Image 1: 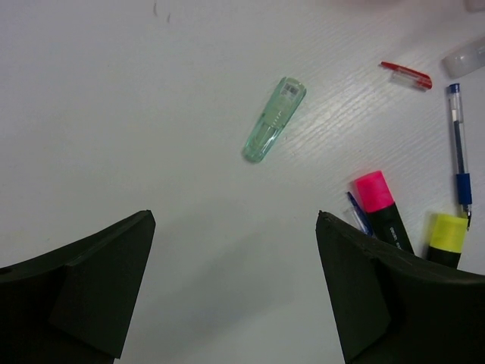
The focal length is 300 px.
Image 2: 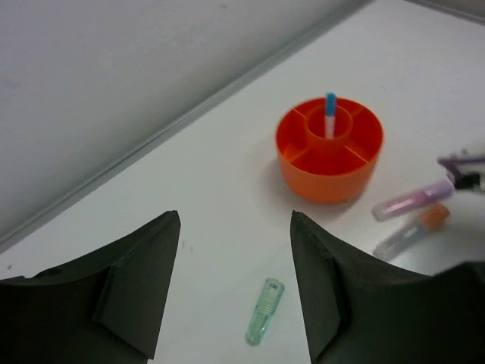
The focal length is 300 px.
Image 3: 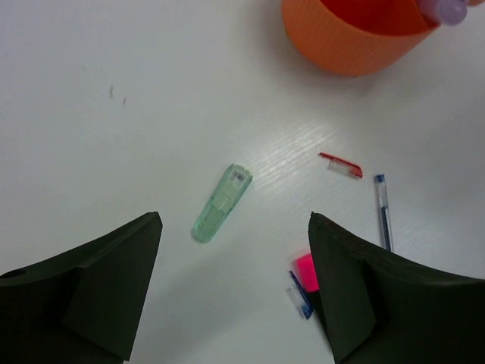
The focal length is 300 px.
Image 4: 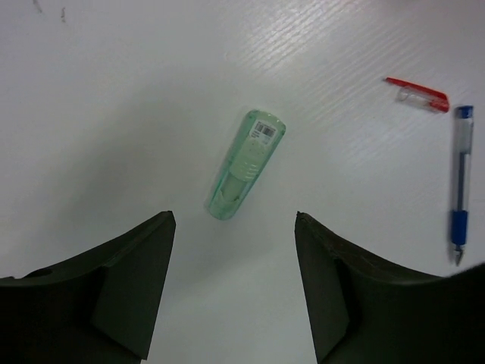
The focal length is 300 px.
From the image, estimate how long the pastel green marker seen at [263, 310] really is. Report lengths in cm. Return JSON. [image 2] {"answer_cm": 8.8}
